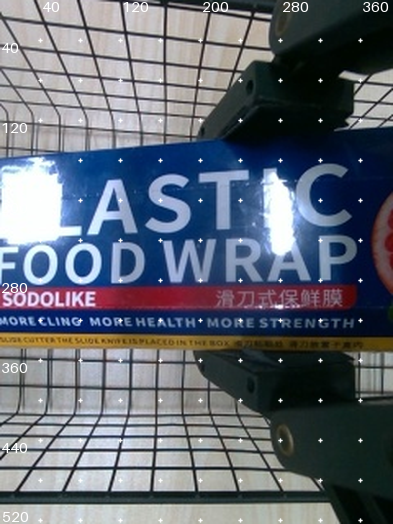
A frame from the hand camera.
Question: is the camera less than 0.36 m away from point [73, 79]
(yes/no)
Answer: Yes.

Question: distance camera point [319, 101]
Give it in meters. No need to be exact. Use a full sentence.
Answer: The scene depth at point [319, 101] is 0.07 m.

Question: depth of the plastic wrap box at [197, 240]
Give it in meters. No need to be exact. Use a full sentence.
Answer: In this image, the depth of the plastic wrap box at [197, 240] is roughly 0.07 m.

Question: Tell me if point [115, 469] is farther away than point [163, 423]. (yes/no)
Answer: No.

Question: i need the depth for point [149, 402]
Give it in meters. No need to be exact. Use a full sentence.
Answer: The scene depth at point [149, 402] is 0.17 m.

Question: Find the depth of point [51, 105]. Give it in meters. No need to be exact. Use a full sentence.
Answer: Along the camera's viewing axis, point [51, 105] is 0.19 m out.

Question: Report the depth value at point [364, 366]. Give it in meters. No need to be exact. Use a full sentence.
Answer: The camera is separated from point [364, 366] by 0.18 m.

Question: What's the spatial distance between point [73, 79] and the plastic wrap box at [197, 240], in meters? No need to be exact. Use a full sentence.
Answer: From point [73, 79] to the plastic wrap box at [197, 240] it is 0.16 m.

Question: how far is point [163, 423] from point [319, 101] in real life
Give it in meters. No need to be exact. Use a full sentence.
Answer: In the real scene, point [319, 101] and point [163, 423] are separated by 0.15 m, point to point.

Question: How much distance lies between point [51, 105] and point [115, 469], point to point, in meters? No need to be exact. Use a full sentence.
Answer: Point [51, 105] and point [115, 469] are 0.17 m apart.

